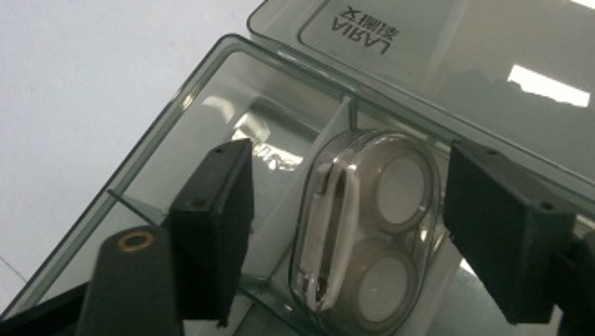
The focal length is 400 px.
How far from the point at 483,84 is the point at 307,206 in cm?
9.6

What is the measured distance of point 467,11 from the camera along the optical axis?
167 mm

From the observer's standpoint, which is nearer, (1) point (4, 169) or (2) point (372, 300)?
(2) point (372, 300)

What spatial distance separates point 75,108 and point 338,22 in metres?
0.125

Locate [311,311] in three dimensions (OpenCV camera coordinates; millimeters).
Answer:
(4, 39, 110)

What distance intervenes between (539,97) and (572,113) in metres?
0.014

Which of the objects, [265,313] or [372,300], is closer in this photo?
[372,300]

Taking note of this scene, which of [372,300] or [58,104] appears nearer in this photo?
[372,300]

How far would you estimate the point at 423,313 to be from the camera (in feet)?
0.440

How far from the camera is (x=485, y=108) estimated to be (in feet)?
0.501

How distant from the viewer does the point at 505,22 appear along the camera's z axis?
0.539ft

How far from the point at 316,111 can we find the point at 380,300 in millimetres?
80

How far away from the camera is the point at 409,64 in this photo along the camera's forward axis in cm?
15.5

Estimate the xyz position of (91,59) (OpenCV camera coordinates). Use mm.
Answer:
(-99, -52, 191)

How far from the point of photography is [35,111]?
0.186 meters

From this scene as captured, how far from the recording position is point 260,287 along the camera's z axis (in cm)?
13.8

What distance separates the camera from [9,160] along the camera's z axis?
18.0 cm

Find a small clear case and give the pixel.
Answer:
(367, 233)
